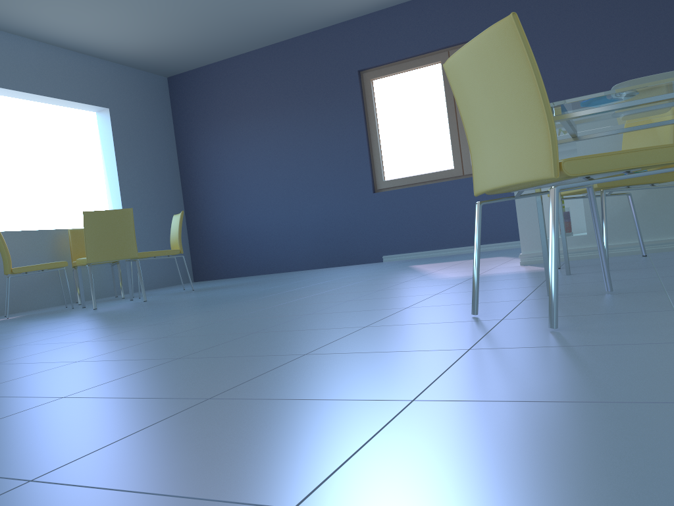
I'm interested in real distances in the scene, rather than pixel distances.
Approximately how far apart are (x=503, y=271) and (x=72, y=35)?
4.67 metres

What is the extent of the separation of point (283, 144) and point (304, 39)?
1.13m

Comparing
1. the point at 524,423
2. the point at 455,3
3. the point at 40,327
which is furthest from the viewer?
the point at 455,3

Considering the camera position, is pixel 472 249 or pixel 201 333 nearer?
pixel 201 333

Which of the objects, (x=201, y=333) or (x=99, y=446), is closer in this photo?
(x=99, y=446)

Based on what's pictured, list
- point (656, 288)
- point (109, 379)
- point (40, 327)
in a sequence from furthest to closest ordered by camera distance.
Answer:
point (40, 327) > point (656, 288) > point (109, 379)

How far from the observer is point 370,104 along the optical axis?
5.98 meters

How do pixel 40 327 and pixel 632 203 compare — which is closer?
pixel 632 203

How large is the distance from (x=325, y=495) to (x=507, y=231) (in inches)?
201

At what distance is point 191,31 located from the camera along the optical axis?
5.76m

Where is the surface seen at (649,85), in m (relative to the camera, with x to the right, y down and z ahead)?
(0.89, -0.47, 1.65)

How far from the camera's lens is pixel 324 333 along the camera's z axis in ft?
5.42

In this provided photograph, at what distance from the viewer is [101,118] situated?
6268 mm

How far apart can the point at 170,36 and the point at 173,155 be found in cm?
159

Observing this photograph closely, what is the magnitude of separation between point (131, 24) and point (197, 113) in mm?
1585

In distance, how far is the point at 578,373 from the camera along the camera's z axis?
0.91m

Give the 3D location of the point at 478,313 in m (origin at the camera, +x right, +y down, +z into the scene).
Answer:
(0.40, 0.17, 1.66)

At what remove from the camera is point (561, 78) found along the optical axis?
512 centimetres

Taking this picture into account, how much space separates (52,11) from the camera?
4.95 m

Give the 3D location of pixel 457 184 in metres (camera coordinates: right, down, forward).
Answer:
(1.15, -0.66, 5.59)

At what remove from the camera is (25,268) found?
4.44 m

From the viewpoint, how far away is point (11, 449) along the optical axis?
35.0 inches

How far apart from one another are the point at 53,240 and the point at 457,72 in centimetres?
493
